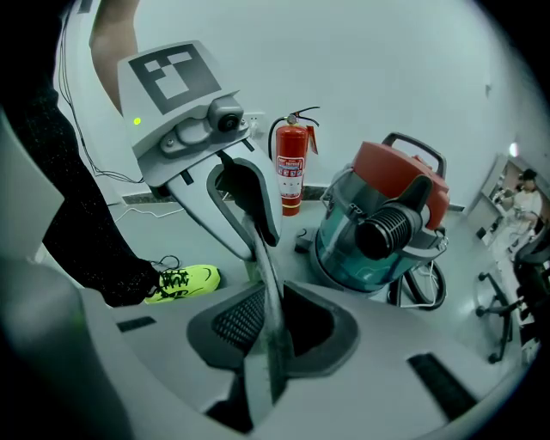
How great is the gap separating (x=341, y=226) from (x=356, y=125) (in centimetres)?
52.9

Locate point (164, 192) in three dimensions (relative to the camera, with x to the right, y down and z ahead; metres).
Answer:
(-0.097, -0.023, 0.092)

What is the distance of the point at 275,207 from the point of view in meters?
0.133

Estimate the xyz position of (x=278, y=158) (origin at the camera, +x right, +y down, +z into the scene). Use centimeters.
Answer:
(1.4, -24.3, 49.5)

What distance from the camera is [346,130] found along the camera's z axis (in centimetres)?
47.5

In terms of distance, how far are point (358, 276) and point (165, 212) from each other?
100.2cm

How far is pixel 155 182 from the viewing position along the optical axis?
74mm

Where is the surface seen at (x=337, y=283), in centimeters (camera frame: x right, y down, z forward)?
(18.4, 18.9, 33.5)

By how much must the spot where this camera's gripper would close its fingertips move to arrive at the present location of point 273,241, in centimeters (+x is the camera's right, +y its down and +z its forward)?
(0.6, -2.9, 2.8)

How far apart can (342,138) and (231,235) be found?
659 mm

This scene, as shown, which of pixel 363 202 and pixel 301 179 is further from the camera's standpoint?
pixel 301 179

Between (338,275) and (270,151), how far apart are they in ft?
1.750

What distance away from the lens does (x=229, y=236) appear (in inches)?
4.02

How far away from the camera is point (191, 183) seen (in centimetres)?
8.9

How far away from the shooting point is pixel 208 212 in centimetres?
9.5

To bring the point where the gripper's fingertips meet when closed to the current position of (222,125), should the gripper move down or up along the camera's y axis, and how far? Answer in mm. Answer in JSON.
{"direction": "up", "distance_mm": 126}

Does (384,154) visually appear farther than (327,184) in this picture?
No

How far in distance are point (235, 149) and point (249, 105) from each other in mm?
511

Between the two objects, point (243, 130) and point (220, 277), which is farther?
point (220, 277)

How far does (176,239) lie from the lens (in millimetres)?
539

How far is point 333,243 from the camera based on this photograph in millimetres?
300

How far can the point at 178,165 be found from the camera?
0.081 m

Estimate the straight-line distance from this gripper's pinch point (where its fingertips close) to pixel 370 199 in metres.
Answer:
0.206

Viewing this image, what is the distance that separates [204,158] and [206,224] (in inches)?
2.14

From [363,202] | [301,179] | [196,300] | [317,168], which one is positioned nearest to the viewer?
[196,300]

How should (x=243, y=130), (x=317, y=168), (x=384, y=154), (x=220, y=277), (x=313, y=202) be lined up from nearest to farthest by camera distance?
1. (x=243, y=130)
2. (x=384, y=154)
3. (x=220, y=277)
4. (x=317, y=168)
5. (x=313, y=202)

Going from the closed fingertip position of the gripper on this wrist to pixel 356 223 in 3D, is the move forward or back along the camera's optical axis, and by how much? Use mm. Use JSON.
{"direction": "forward", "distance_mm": 104}
